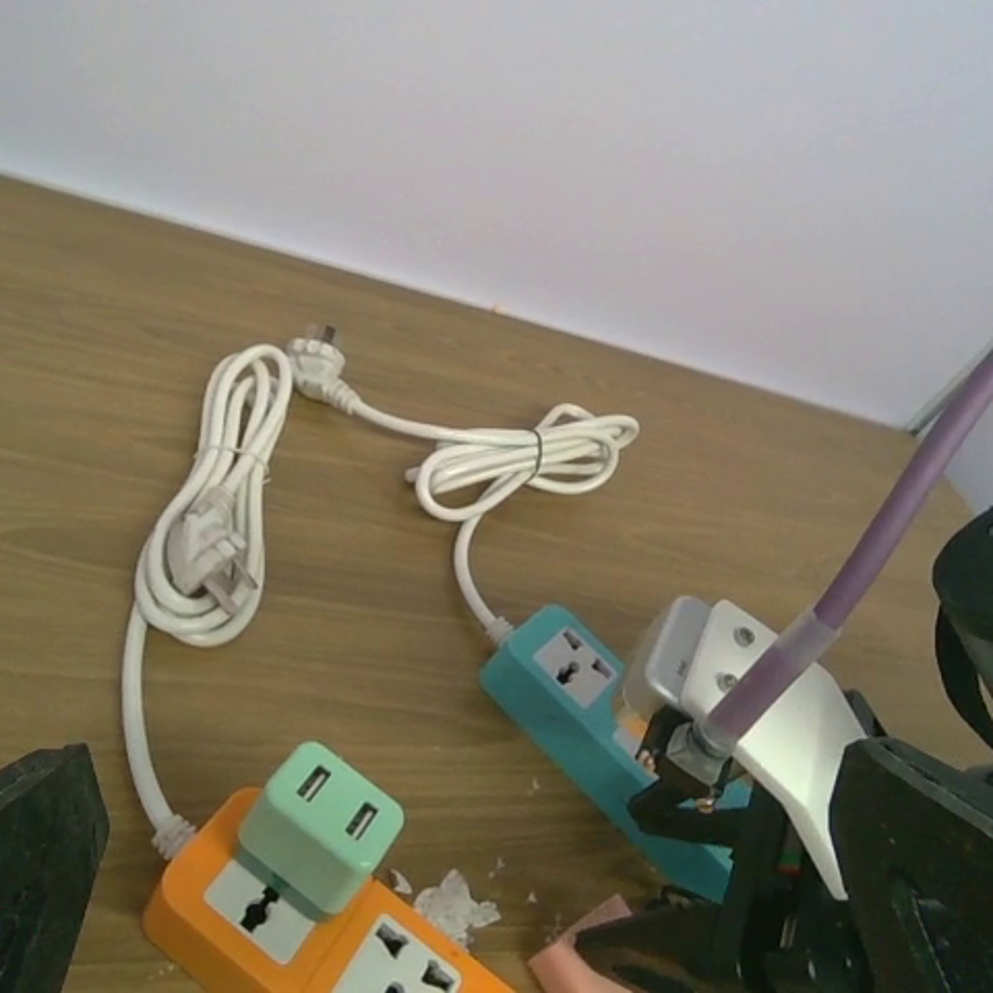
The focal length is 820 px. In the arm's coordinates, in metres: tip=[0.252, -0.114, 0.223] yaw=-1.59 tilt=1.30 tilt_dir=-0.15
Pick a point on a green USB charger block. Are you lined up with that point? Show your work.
Green USB charger block: pixel (323, 826)
Where the gripper would land if lowered vertically: below the picture
Offset right in the picture: about 0.022 m
Offset up in the picture: about 0.062 m
Picture right, in the arm's axes = (cos(yaw), sin(yaw)) = (cos(-1.59), sin(-1.59)) = (-0.019, -1.000)
Picture up, in the arm's axes = (-sin(yaw), cos(yaw)) = (1.000, -0.019)
Move = offset right * picture right + offset up * picture up = 0.022 * (-0.019, -1.000) + 0.062 * (1.000, -0.019) = (0.062, -0.023) m
Target = tip + move = (0.252, -0.114) + (0.062, -0.023) = (0.314, -0.137) m
Distance to move = sqrt(0.062^2 + (-0.023)^2) = 0.066 m
Lined up (within 0.02 m)? 0.066 >= 0.02, so no
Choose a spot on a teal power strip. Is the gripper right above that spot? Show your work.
Teal power strip: pixel (553, 677)
Where the gripper would land if lowered vertically: below the picture
Offset right in the picture: about 0.131 m
Offset up in the picture: about 0.173 m
Picture right, in the arm's axes = (cos(yaw), sin(yaw)) = (cos(-1.59), sin(-1.59)) = (-0.019, -1.000)
Picture up, in the arm's axes = (-sin(yaw), cos(yaw)) = (1.000, -0.019)
Move = offset right * picture right + offset up * picture up = 0.131 * (-0.019, -1.000) + 0.173 * (1.000, -0.019) = (0.171, -0.134) m
Target = tip + move = (0.252, -0.114) + (0.171, -0.134) = (0.423, -0.248) m
Distance to move = sqrt(0.171^2 + (-0.134)^2) = 0.217 m
Lined up (within 0.02 m)? 0.217 >= 0.02, so no
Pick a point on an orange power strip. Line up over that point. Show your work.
Orange power strip: pixel (212, 919)
Where the gripper would land if lowered vertically: below the picture
Offset right in the picture: about 0.002 m
Offset up in the picture: about 0.048 m
Picture right, in the arm's axes = (cos(yaw), sin(yaw)) = (cos(-1.59), sin(-1.59)) = (-0.019, -1.000)
Picture up, in the arm's axes = (-sin(yaw), cos(yaw)) = (1.000, -0.019)
Move = offset right * picture right + offset up * picture up = 0.002 * (-0.019, -1.000) + 0.048 * (1.000, -0.019) = (0.048, -0.003) m
Target = tip + move = (0.252, -0.114) + (0.048, -0.003) = (0.300, -0.117) m
Distance to move = sqrt(0.048^2 + (-0.003)^2) = 0.048 m
Already lined up (within 0.02 m)? 0.048 >= 0.02, so no
